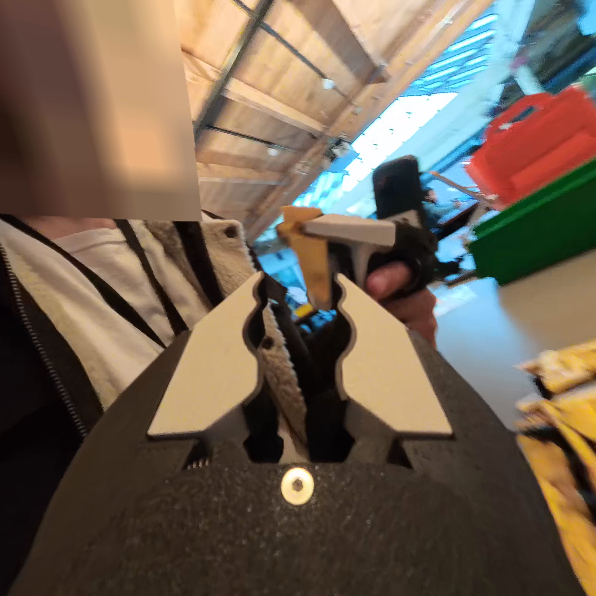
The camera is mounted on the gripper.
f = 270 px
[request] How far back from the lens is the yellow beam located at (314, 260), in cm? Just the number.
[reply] 14.9
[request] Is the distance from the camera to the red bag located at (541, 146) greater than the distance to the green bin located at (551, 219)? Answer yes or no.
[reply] Yes
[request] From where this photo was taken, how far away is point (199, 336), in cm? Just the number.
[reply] 9.1
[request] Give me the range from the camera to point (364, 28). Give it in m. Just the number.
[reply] 3.480
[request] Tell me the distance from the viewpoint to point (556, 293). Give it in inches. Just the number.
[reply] 13.9
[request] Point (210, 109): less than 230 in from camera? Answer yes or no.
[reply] Yes
